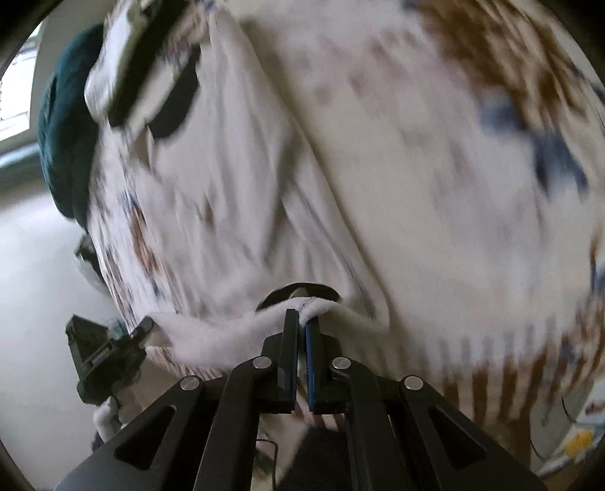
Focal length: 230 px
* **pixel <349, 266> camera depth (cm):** 20
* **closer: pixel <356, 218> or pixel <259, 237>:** pixel <356, 218>
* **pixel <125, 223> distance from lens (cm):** 43
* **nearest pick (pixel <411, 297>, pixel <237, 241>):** pixel <411, 297>
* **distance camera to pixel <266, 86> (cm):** 17
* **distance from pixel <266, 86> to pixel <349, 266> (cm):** 19
